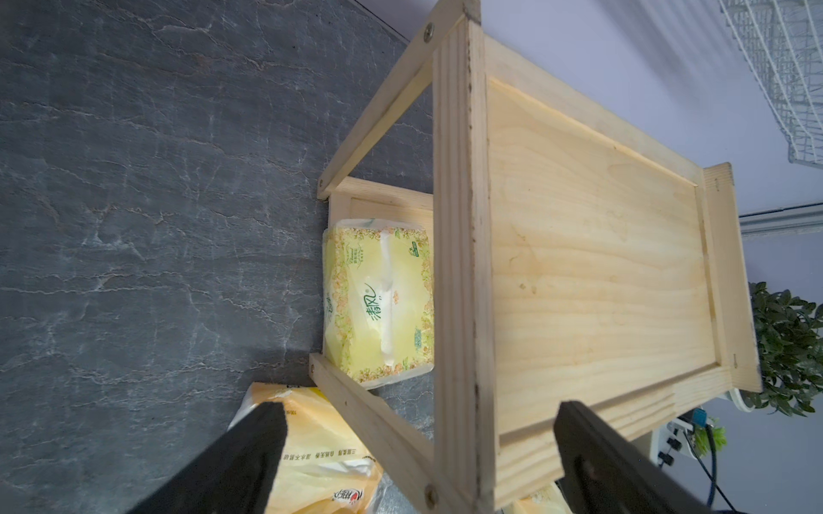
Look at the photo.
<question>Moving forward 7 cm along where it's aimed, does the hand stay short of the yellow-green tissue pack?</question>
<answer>Yes.</answer>
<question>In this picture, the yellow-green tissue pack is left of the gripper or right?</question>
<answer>Left.</answer>
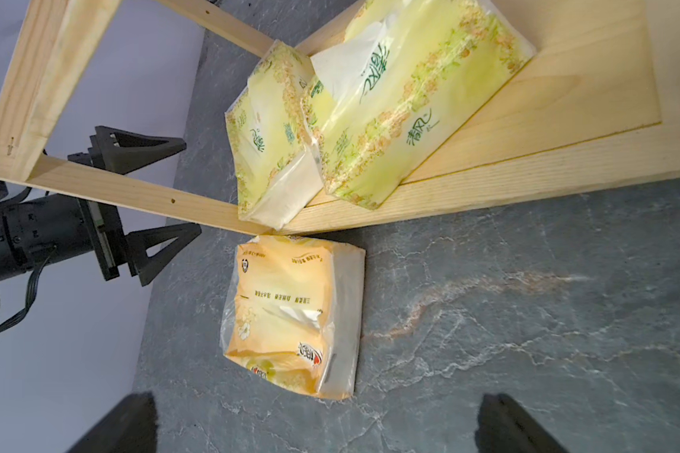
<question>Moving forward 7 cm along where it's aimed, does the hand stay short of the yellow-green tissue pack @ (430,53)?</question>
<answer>Yes.</answer>
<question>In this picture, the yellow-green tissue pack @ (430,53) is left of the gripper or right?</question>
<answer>Right.</answer>
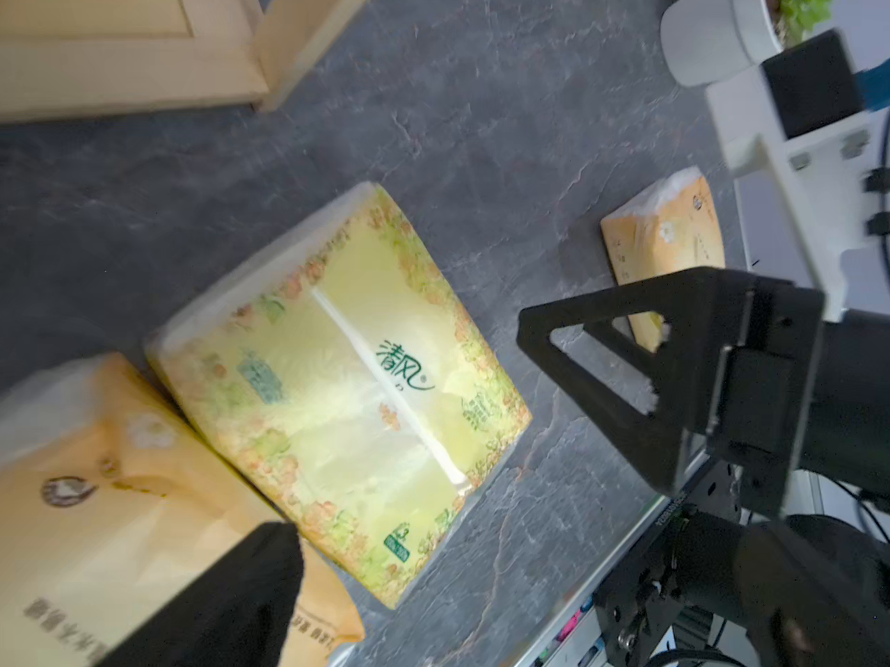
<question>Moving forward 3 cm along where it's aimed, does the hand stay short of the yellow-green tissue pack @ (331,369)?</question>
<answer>Yes.</answer>
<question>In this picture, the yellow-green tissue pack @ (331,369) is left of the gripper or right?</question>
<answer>Left.</answer>
